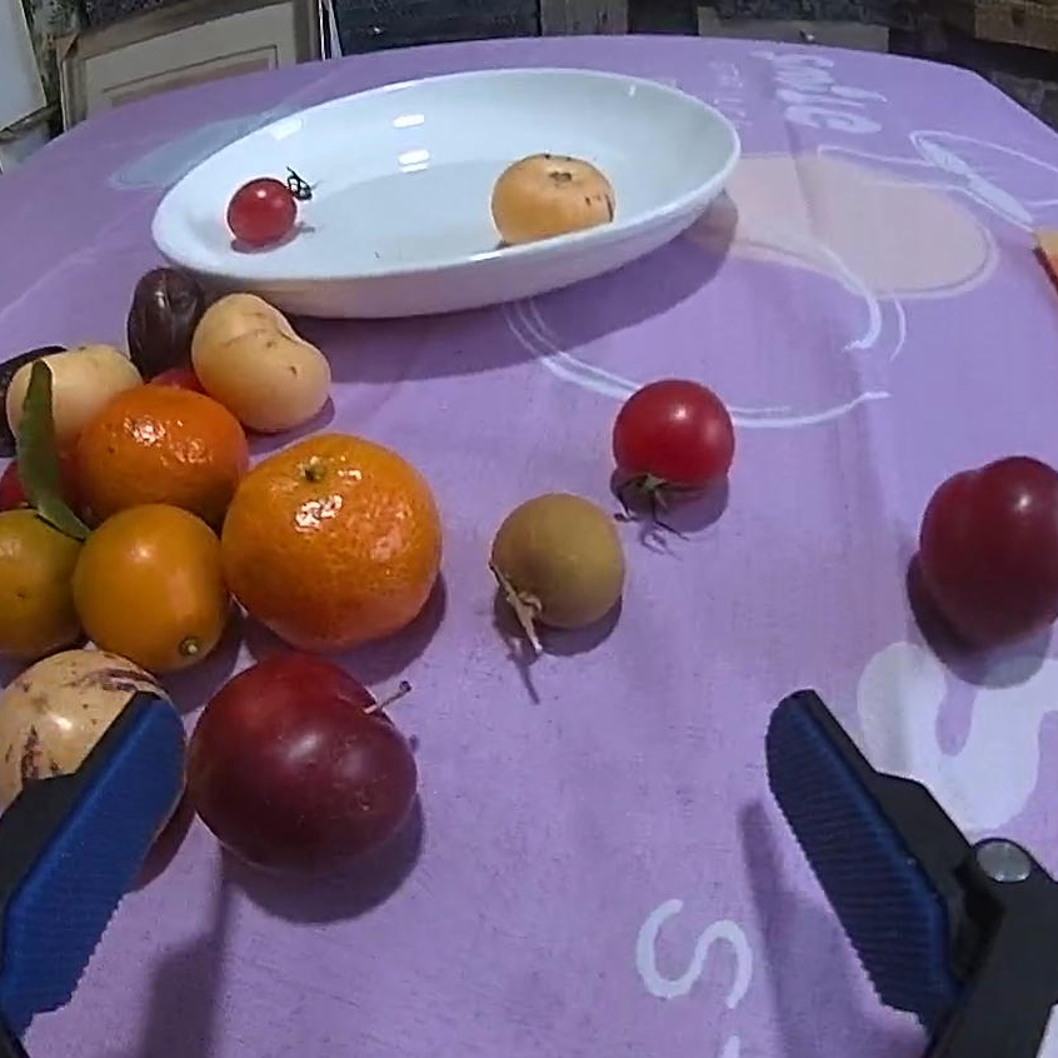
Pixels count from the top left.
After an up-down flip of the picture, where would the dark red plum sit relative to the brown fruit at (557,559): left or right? left
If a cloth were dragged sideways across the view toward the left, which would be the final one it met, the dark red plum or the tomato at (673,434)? the dark red plum
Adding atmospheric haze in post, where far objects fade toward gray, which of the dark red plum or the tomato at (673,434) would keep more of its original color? the dark red plum
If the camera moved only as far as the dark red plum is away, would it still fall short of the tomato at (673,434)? yes
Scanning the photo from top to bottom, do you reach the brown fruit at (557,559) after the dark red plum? no
